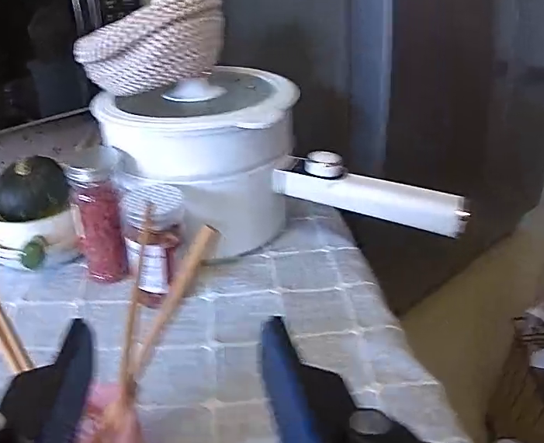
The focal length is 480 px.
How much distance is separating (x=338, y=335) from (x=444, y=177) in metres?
0.449

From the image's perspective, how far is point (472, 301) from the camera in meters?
0.987

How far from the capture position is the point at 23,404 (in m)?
0.078

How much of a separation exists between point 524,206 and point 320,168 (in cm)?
94.4

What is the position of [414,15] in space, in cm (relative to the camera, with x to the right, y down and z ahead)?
(20.2, -27.2, 58.5)

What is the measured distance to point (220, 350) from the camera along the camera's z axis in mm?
451

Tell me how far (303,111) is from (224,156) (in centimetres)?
30.7

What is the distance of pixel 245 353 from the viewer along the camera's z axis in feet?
1.472

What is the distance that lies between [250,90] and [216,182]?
0.134m

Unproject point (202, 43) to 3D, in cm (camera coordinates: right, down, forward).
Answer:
(-7.2, -19.6, 49.6)

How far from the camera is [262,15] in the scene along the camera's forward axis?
745mm

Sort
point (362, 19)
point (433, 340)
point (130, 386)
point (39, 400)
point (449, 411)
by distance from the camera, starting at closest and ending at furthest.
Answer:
point (39, 400) < point (130, 386) < point (449, 411) < point (362, 19) < point (433, 340)

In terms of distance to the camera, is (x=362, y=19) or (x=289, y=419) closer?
(x=289, y=419)

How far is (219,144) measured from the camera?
0.476 meters

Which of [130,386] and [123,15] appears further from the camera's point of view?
[123,15]

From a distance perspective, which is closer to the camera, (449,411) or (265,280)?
(449,411)

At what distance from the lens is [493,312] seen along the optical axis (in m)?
0.957

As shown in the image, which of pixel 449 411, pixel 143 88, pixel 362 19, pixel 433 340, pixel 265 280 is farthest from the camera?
pixel 433 340

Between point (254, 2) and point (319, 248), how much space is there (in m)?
0.437

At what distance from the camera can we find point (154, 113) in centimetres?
49.5

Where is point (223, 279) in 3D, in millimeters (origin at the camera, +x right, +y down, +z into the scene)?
(-55, 66, 539)

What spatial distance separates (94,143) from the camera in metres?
0.737

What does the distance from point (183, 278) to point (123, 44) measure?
313 mm
